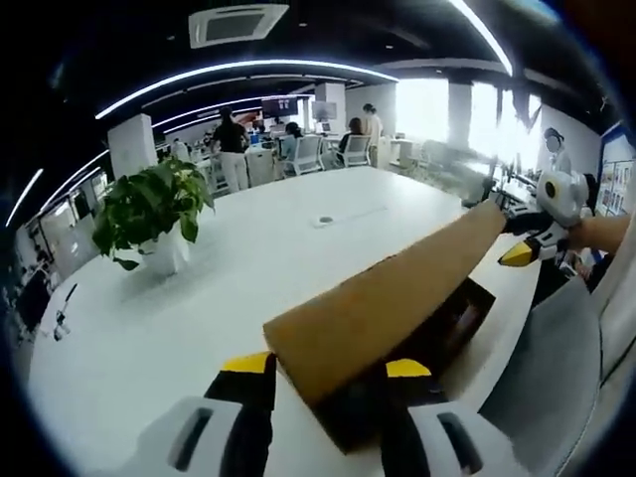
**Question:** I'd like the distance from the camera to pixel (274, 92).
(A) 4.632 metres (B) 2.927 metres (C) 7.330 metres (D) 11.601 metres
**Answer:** (A) 4.632 metres

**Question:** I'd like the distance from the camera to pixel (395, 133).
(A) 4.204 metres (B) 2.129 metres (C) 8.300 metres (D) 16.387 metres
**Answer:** (A) 4.204 metres

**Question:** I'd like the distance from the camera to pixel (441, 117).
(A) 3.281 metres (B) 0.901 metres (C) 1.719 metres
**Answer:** (A) 3.281 metres

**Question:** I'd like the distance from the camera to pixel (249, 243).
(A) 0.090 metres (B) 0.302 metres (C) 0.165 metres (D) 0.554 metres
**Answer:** (D) 0.554 metres

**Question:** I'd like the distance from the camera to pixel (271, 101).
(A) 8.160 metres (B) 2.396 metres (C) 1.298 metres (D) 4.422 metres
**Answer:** (B) 2.396 metres

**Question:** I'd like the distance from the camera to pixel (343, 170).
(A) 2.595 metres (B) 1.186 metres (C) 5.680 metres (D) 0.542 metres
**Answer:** (B) 1.186 metres

